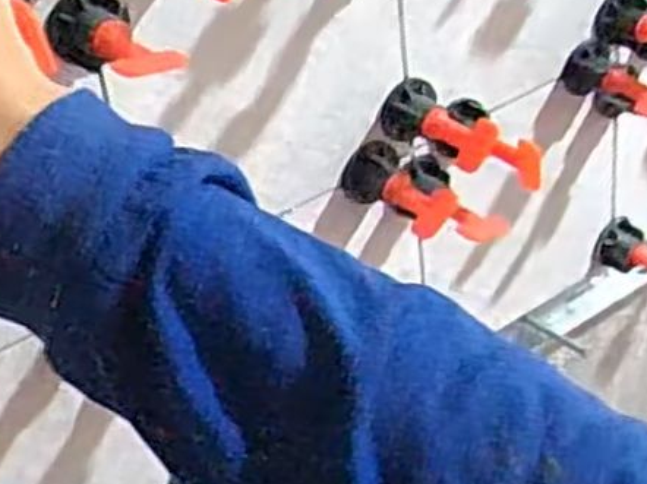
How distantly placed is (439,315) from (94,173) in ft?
0.304

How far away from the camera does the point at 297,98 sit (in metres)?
0.489

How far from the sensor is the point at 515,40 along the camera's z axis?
1.828 feet

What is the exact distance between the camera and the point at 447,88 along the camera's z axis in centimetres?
54.0

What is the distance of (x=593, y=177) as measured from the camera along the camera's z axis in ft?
2.142

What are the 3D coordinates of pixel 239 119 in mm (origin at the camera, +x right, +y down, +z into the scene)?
(-37, -54, 471)

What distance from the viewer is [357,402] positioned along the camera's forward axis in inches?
9.98

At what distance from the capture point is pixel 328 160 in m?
0.516

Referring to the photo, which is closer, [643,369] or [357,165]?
[357,165]

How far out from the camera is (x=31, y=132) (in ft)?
0.815

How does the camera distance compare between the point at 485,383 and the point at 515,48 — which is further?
the point at 515,48

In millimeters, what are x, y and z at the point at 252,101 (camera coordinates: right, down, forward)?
(-31, -62, 472)

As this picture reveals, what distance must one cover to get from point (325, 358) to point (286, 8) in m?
0.245

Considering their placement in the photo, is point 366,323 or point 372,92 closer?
point 366,323

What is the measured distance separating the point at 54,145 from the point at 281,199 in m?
0.260

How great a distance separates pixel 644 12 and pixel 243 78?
254 mm

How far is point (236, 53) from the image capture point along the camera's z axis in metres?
0.457

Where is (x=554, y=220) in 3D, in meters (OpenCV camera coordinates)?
(0.137, -0.013, 0.643)

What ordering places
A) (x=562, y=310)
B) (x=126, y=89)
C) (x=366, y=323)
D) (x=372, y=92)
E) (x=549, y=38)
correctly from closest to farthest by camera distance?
(x=366, y=323) < (x=126, y=89) < (x=372, y=92) < (x=549, y=38) < (x=562, y=310)

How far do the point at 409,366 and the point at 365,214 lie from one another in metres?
0.290

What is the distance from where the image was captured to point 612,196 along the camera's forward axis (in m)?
0.670

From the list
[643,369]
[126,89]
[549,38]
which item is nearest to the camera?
[126,89]
